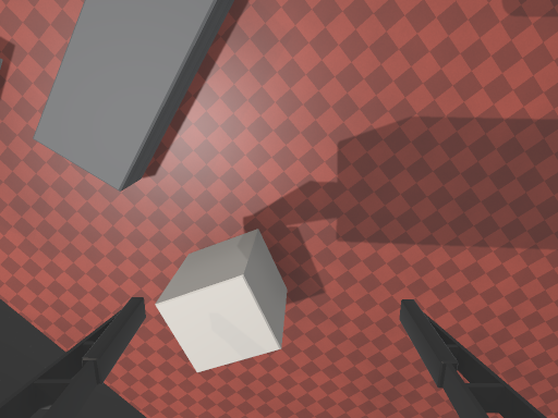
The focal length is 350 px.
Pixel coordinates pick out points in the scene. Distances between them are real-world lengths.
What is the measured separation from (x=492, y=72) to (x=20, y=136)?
0.275 metres

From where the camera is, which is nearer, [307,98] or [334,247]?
[307,98]

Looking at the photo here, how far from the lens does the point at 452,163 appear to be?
0.672 ft

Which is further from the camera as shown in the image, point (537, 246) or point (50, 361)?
point (50, 361)

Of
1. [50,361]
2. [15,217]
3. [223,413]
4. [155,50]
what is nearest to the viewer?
[155,50]

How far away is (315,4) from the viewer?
182 millimetres

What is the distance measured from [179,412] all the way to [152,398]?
0.98 inches

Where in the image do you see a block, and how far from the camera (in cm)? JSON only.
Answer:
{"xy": [226, 303], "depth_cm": 18.1}

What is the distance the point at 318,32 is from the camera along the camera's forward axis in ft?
0.611

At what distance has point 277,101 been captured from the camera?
200mm

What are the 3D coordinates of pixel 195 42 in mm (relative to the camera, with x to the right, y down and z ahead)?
(-39, -78, 167)

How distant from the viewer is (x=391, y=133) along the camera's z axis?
0.201 meters

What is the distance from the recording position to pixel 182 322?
0.614ft

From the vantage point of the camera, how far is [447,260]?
22.6 cm

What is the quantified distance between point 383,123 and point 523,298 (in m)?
0.150

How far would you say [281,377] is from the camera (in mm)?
270

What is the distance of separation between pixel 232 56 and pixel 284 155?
0.061 meters

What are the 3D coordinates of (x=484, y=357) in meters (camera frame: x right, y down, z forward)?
(0.145, 0.105, 0.250)
